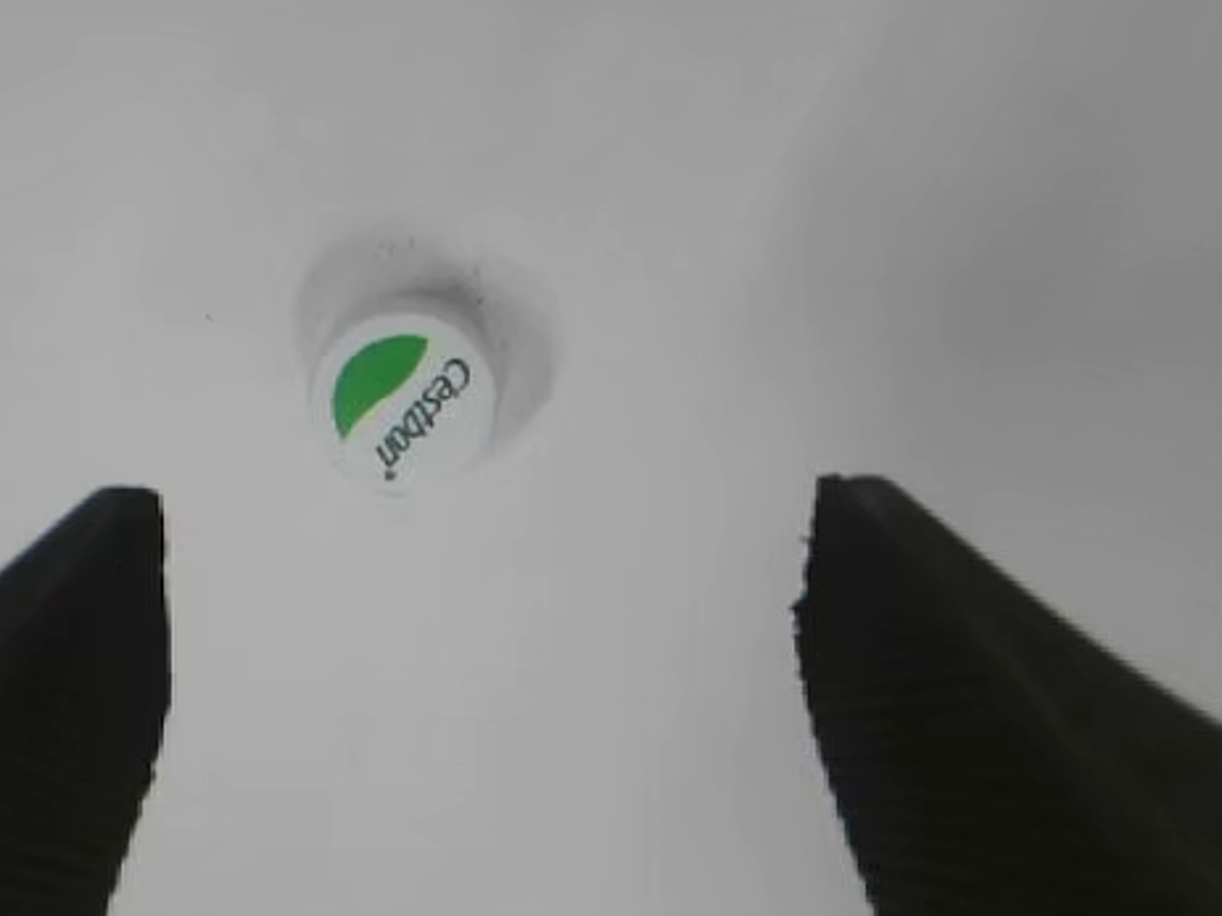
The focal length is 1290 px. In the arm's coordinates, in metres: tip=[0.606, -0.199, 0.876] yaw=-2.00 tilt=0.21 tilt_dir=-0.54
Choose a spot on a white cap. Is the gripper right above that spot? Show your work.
White cap: pixel (405, 381)
Where the gripper would land: (471, 351)
Error right in the picture ≈ -0.010 m
Error up in the picture ≈ -0.005 m
Picture right, in the arm's axes = (cos(yaw), sin(yaw)) = (cos(-2.00), sin(-2.00)) = (-0.416, -0.909)
Picture up, in the arm's axes = (-sin(yaw), cos(yaw)) = (0.909, -0.416)
Move = error right × picture right + error up × picture up = -0.010 × (-0.416, -0.909) + (-0.005) × (0.909, -0.416) = (0.000, 0.011) m
New position = tip + move = (0.606, -0.199) + (0.000, 0.011) = (0.606, -0.188) m
Distance to move = √(0.000² + 0.011²) = 0.011 m
Lined up (within 0.02 m)? 0.011 < 0.02, so yes
